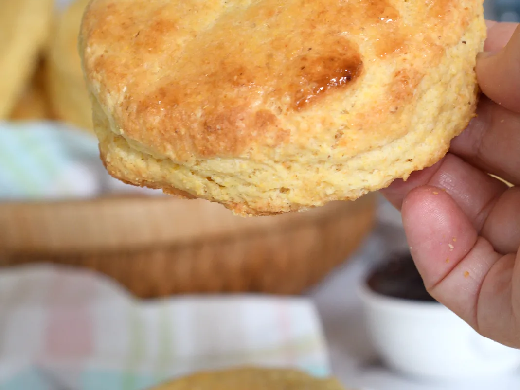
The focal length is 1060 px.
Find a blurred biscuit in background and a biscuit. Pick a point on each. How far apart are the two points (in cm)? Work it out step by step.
Blurred biscuit in background: at (68, 66), depth: about 38.2 cm
Biscuit: at (284, 51), depth: about 20.4 cm
Gap across the image: about 7.9 cm
Depth gap = 38.2 - 20.4 = 17.8 cm
Straight-line distance = sqrt(gap across the image^2 + depth gap^2) = sqrt(7.9^2 + 17.8^2) = 19.5 cm
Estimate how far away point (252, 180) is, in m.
0.21
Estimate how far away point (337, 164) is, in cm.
20.6
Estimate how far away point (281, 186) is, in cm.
20.7
